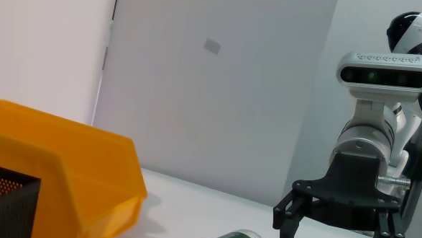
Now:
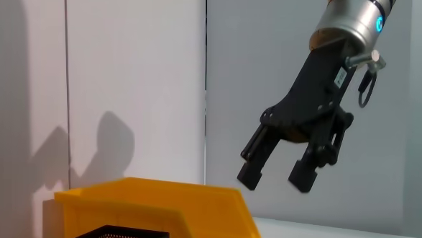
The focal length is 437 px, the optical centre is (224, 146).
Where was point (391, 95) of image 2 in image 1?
[302, 72]
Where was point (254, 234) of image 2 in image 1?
[140, 189]
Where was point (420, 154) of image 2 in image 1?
[306, 132]
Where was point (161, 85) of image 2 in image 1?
[61, 0]
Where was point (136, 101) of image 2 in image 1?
[28, 12]
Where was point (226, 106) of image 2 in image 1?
[133, 43]
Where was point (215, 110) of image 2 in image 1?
[120, 45]
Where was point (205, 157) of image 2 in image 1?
[100, 94]
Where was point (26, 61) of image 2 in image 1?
out of view
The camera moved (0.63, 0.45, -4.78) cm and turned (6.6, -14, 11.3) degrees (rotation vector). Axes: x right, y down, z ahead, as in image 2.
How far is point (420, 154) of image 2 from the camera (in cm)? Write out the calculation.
Same point in image 1: (306, 132)
Lens distortion: small
Corrected for the turn = (306, 132) rotated by (-6.6, 14, -11.3) degrees = (424, 155)
Shift in x = 424 - 420 = 4 px, too small to triangulate
Depth by eye ≈ 183.7 cm
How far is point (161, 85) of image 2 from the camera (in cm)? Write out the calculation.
Same point in image 1: (61, 0)
Lens distortion: small
Corrected for the turn = (61, 0) rotated by (-6.6, 14, -11.3) degrees = (159, 83)
Shift in x = 159 - 161 = -2 px, too small to triangulate
Depth by eye ≈ 77.0 cm
